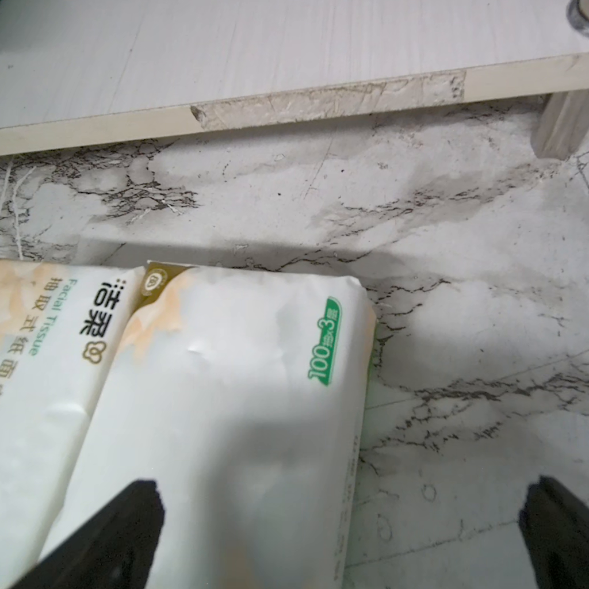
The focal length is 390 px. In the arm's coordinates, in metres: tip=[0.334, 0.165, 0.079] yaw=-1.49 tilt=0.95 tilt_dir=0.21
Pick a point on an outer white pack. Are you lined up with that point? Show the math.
Outer white pack: pixel (231, 402)
Going straight down, the gripper lands at: (372, 503)
Offset right in the image ≈ -0.038 m
Offset up in the image ≈ 0.026 m
Image right, in the arm's axes = (cos(yaw), sin(yaw)) = (cos(-1.49), sin(-1.49)) = (0.081, -0.997)
Image up, in the arm's axes = (-sin(yaw), cos(yaw)) = (0.997, 0.081)
Move = offset right × image right + offset up × image up = -0.038 × (0.081, -0.997) + 0.026 × (0.997, 0.081) = (0.023, 0.040) m
Goal = tip + move = (0.334, 0.165) + (0.023, 0.040) = (0.357, 0.205) m
Distance to move = √(0.023² + 0.040²) = 0.046 m
Lined up (within 0.02 m)? 0.046 ≥ 0.02, so no
